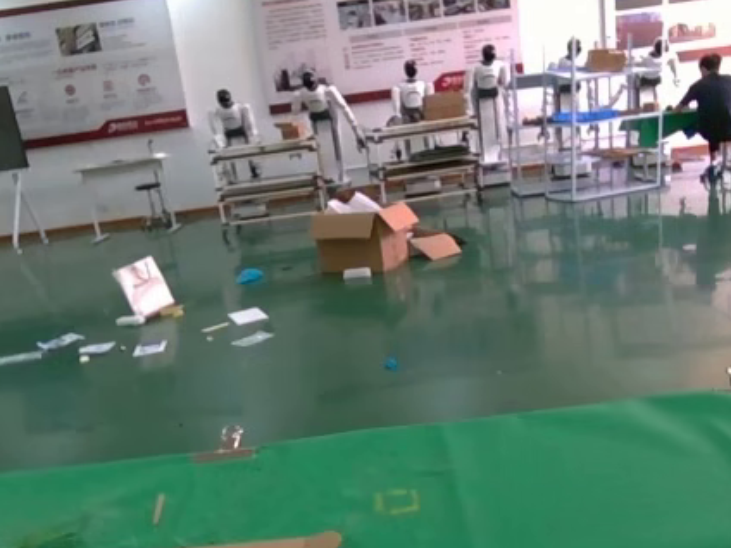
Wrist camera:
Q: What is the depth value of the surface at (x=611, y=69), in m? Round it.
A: Approximately 5.08 metres.
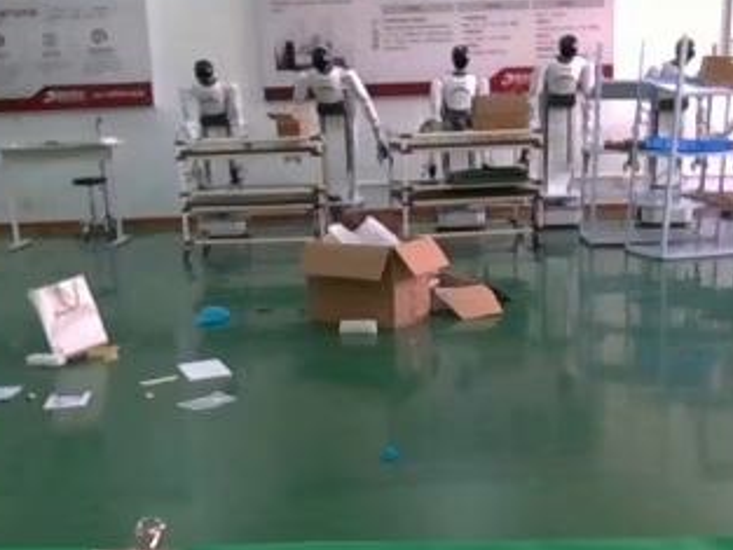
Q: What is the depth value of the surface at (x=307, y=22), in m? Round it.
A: Approximately 5.13 metres.
